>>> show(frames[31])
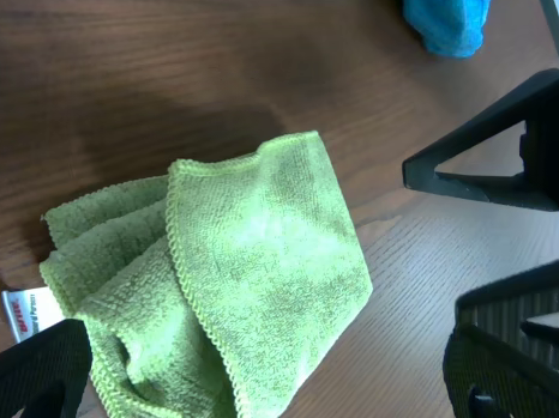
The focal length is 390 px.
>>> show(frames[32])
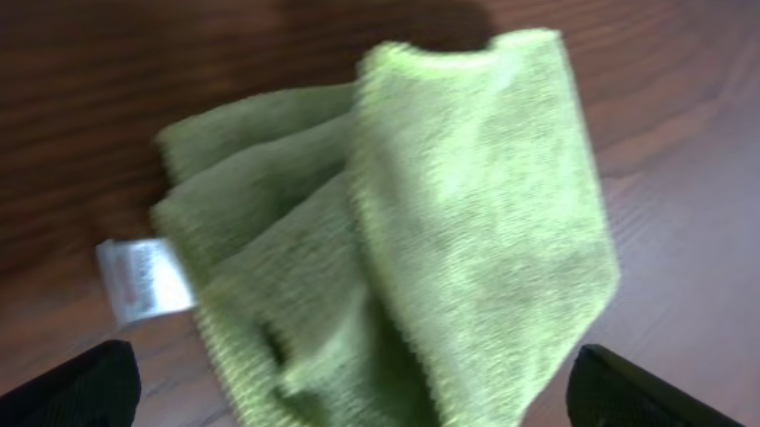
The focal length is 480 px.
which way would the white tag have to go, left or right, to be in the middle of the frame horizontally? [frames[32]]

right

